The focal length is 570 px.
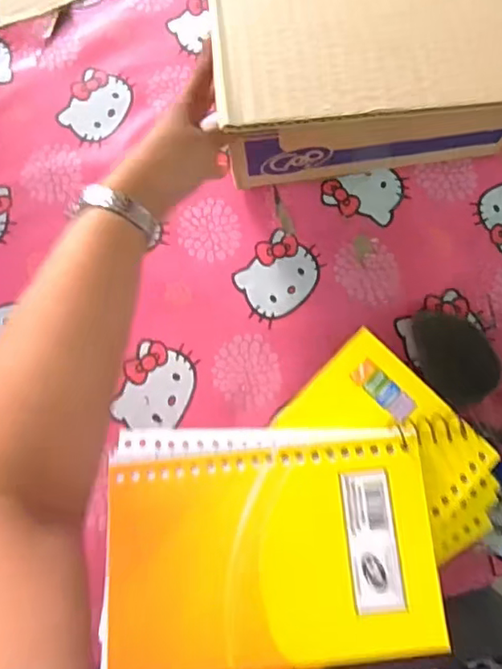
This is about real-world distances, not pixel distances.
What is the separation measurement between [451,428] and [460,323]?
29.4 cm

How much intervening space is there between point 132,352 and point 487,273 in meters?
0.35

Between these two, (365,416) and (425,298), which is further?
(425,298)

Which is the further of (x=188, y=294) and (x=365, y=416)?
(x=188, y=294)

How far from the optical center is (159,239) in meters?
0.58

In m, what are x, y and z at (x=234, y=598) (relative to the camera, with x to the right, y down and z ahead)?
(-0.006, 0.104, 0.243)

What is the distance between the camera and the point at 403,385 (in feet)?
0.85

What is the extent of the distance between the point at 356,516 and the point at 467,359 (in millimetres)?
315

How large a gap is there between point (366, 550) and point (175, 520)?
0.262ft

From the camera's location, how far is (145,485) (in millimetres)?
257

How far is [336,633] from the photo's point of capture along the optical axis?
0.24 meters

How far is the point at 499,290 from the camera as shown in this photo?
54.6 centimetres

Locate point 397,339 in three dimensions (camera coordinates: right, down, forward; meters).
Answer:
(0.140, 0.004, 0.543)

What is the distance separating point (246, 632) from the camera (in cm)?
23.9

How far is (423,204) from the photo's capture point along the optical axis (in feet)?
1.87

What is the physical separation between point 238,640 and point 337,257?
15.27 inches

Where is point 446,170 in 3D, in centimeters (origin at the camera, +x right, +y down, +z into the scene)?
(20.7, -17.3, 57.7)

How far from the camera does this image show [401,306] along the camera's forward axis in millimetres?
548

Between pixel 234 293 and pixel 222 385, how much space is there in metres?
0.09

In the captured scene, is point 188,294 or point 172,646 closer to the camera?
point 172,646

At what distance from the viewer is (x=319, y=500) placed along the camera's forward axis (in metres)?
0.25
